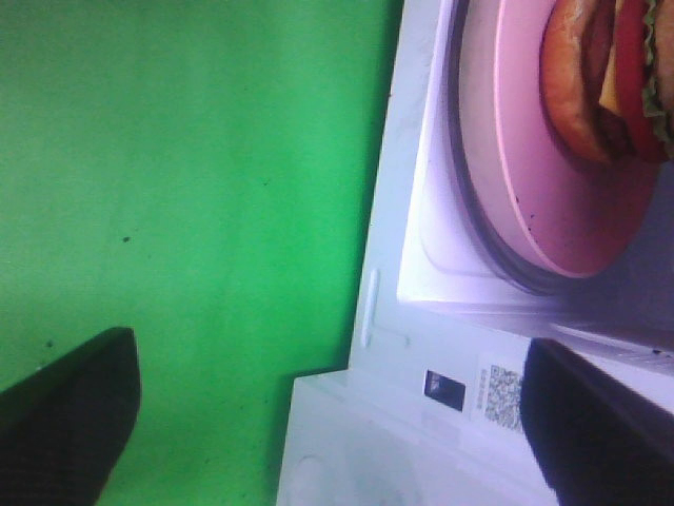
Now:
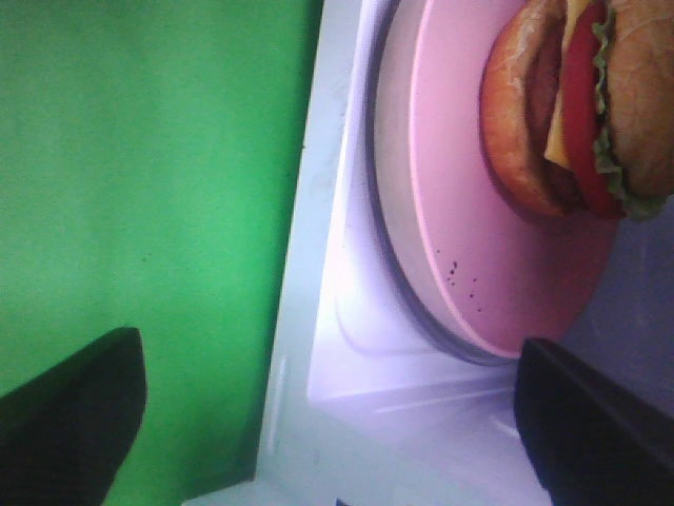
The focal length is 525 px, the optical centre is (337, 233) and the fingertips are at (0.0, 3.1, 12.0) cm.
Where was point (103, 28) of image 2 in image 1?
out of view
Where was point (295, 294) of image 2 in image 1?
[384, 218]
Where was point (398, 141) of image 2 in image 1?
[484, 81]
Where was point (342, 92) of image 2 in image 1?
[428, 46]
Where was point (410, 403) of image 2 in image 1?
[482, 311]
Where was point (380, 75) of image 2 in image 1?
[466, 25]
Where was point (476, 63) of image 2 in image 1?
[537, 28]
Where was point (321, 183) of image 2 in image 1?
[408, 124]
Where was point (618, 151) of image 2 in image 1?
[663, 97]
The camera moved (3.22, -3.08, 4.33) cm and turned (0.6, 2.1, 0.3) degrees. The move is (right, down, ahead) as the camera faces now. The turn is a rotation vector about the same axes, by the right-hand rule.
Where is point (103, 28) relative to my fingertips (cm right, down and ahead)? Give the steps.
Match in image 1: out of view, so can't triangulate
Depth ≈ 19.7 cm
Right of the camera = (x - centre x) * depth / focal length = (103 - 337) * 19.7 / 525 = -8.8 cm
Down from the camera = (y - centre y) * depth / focal length = (28 - 233) * 19.7 / 525 = -7.7 cm
Offset = (right, down, depth) - fingertips = (-8.8, -7.7, 19.7) - (0.0, 3.1, 12.0) = (-8.8, -10.8, 7.7) cm
Is that point where the fingertips would close? no
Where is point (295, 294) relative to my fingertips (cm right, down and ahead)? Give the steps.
Match in image 1: (384, 218)
Lens distortion: small
Corrected for the turn = (384, 218) rotated by (-0.6, -2.1, -0.3) degrees = (365, 223)
Shift in y = 223 - 294 = -71 px
Pixels from centre = 223 - 233 = -10 px
Depth = (focal length * move down - pixels from centre * move ahead) / shift = (525 * (-3.08) - (-10) * 4.33) / (-71) = (-1617 - (-43.3)) / (-71) = -1573.7 / (-71) = 22.2 cm
Right of the camera = (x - centre x) * depth / focal length = (295 - 337) * 22.2 / 525 = -1.8 cm
Down from the camera = (y - centre y) * depth / focal length = (294 - 233) * 22.2 / 525 = 2.6 cm
Offset = (right, down, depth) - fingertips = (-1.8, 2.6, 22.2) - (0.0, 3.1, 12.0) = (-1.8, -0.5, 10.2) cm
Is that point where the fingertips would close? no
